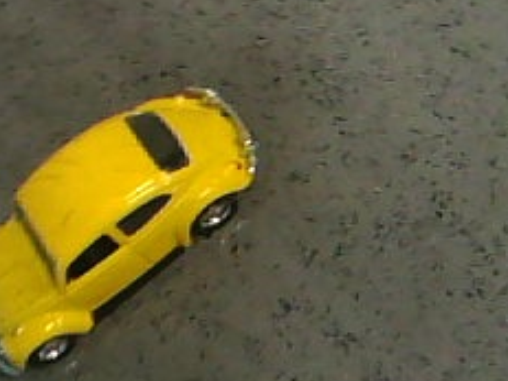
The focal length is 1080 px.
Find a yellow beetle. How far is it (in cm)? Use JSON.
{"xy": [152, 177], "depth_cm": 32.3}
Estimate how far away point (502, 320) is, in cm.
30.0
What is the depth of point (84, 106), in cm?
39.2
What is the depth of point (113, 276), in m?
0.342
